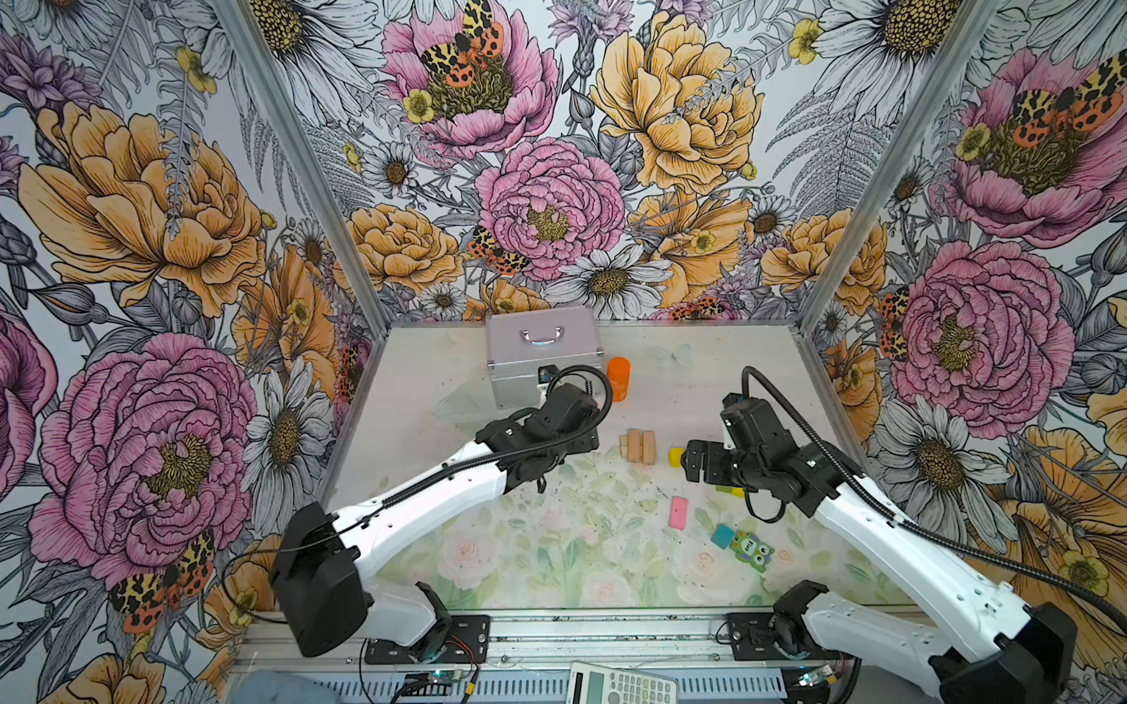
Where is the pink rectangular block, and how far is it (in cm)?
(678, 508), 90.7 cm
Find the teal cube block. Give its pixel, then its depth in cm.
(721, 535), 86.6 cm
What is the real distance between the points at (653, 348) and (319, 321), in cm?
80.5
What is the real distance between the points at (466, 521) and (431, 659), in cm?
23.1
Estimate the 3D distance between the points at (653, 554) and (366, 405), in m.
0.736
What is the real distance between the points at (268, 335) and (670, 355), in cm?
88.9
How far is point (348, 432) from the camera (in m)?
1.076
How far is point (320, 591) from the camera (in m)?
0.405
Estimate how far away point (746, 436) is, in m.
0.604
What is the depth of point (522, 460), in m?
0.534
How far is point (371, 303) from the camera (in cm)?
119.0
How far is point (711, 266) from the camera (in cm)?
112.6
